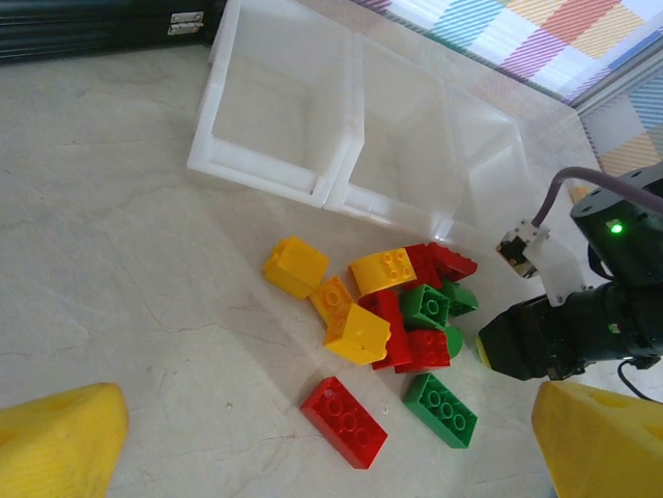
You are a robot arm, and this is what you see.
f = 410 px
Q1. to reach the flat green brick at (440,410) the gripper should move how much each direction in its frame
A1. You'd move 9.9 centimeters to the right, 20.5 centimeters down and 18.5 centimeters forward.

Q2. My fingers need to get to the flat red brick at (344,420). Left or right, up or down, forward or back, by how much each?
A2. It needs 1.4 centimeters to the right, 17.6 centimeters down and 15.0 centimeters forward.

